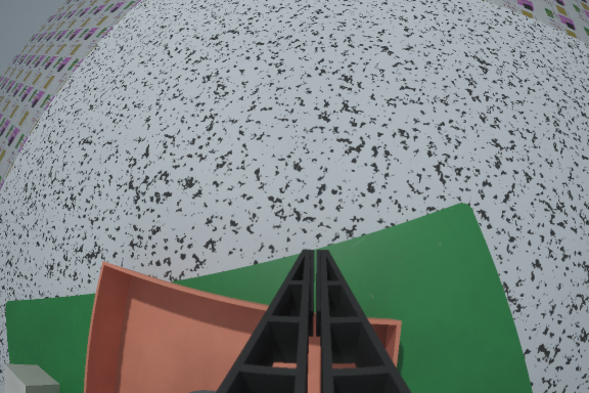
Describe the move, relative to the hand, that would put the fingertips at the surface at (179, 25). 7.2 inches left, 6.9 inches up and 9.9 inches forward, relative to the hand.
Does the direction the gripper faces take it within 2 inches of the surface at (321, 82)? No
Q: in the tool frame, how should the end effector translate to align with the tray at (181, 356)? Roughly 3.6 inches left and 3.2 inches down.
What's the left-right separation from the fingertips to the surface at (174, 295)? 3.9 inches left, roughly.
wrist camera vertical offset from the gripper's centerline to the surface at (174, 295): It's 2.0 inches down.
